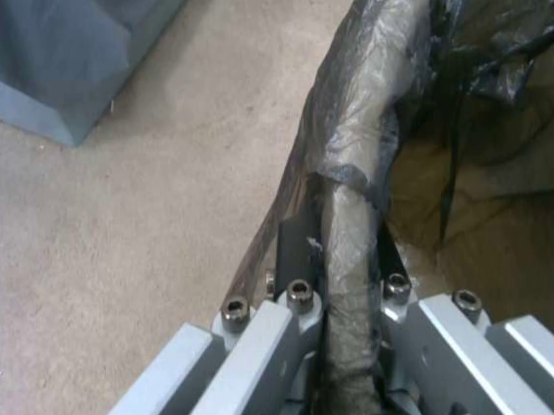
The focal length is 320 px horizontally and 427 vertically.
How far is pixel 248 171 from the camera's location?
0.597 metres

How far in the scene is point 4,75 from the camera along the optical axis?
0.406m

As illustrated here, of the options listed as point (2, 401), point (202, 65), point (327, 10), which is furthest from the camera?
point (327, 10)

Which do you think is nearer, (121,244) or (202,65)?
(121,244)

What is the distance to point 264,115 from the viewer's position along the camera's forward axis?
2.185ft

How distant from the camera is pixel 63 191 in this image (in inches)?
21.25

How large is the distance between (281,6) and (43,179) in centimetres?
63.1

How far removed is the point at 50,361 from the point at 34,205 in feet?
0.683

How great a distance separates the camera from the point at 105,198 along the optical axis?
54.1cm

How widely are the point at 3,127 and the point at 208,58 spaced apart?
396 millimetres

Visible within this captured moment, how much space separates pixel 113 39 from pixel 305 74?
0.407m

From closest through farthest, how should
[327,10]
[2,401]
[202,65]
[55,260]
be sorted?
[2,401], [55,260], [202,65], [327,10]

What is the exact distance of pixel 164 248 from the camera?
1.678ft

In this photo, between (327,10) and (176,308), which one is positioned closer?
(176,308)

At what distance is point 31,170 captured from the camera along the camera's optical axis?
552 mm

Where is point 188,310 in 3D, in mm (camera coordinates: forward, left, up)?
(466, 129, -114)

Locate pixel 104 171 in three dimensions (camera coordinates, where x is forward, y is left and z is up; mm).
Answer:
(565, 305, 47)

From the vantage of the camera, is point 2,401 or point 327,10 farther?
point 327,10

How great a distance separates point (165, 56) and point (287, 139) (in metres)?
0.318

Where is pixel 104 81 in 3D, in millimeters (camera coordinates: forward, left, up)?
(482, 259, 142)

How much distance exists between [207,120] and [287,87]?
7.40 inches

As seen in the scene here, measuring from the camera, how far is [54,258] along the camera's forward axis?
0.486 meters

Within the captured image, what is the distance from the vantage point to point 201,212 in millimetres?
548
